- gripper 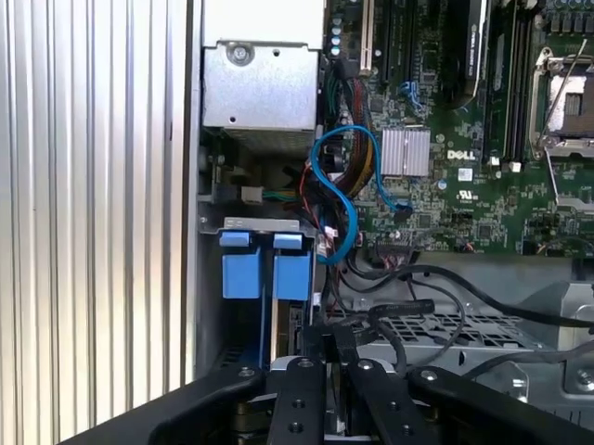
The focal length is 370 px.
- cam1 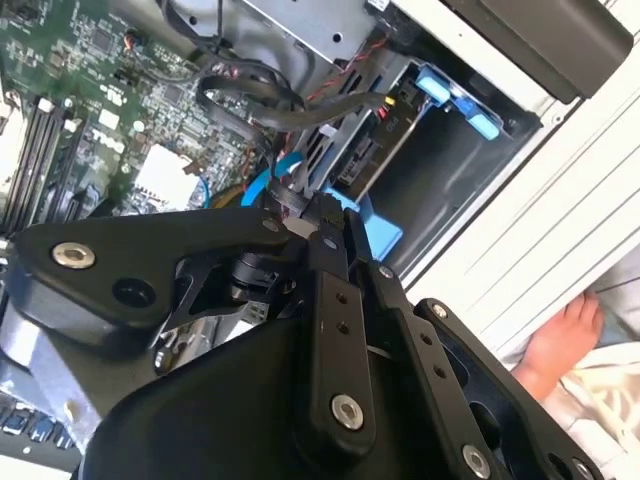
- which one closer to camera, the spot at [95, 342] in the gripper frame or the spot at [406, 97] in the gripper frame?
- the spot at [406, 97] in the gripper frame
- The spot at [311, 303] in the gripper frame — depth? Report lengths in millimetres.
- 225 mm
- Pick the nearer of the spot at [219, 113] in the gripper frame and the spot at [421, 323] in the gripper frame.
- the spot at [219, 113] in the gripper frame
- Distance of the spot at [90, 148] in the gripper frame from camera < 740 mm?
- yes
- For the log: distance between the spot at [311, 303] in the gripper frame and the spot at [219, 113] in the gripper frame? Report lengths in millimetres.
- 123 mm
